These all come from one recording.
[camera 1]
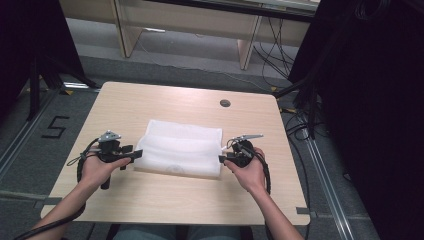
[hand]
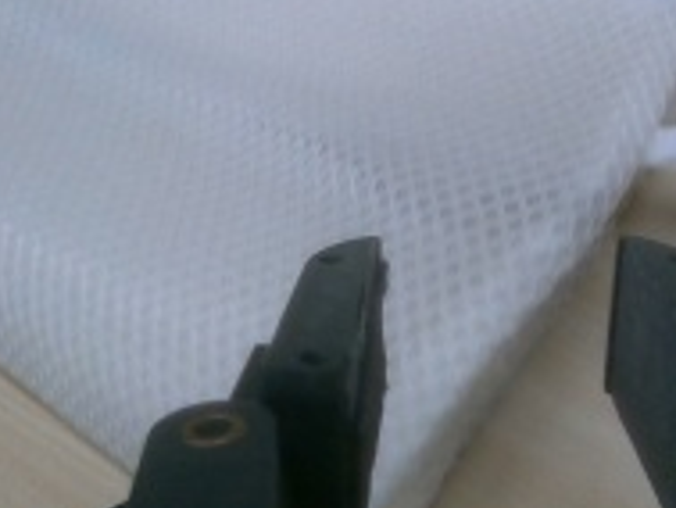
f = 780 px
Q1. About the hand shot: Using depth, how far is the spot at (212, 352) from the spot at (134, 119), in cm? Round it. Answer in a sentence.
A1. The distance separating the spot at (212, 352) and the spot at (134, 119) is roughly 7 centimeters.

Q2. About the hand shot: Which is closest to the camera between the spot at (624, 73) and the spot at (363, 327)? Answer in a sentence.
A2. Of the two, the spot at (624, 73) and the spot at (363, 327), the one nearest the camera is the spot at (363, 327).

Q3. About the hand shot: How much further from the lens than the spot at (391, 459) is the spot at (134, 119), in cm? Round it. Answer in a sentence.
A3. Behind the spot at (391, 459), at a greater camera distance, sits the spot at (134, 119), by 6 centimeters.

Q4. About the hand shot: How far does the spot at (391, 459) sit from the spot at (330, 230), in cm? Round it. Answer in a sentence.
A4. The straight-line distance between the spot at (330, 230) and the spot at (391, 459) is 5 centimeters.

